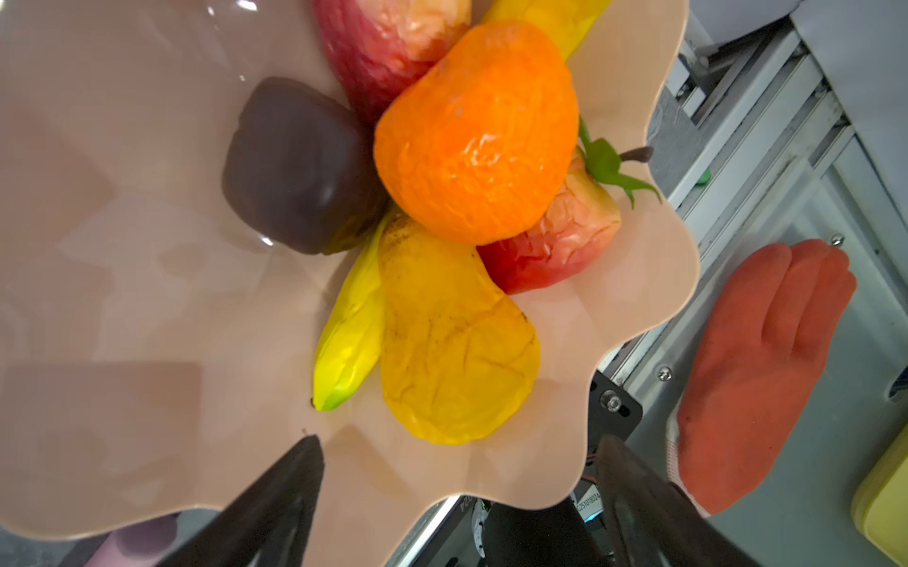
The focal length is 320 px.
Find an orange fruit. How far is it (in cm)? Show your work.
Location: (476, 133)
Endpoints: (428, 71), (551, 203)
Apparent span = sqrt((551 - 428)^2 + (203 - 71)^2) = 180 px
Physical span ≈ 4.7 cm
Depth = focal length * physical span / apparent span = 320 * 4.7 / 180 = 8.4 cm
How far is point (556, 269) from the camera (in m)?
0.118
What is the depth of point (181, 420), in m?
0.125
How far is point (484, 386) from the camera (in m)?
0.103
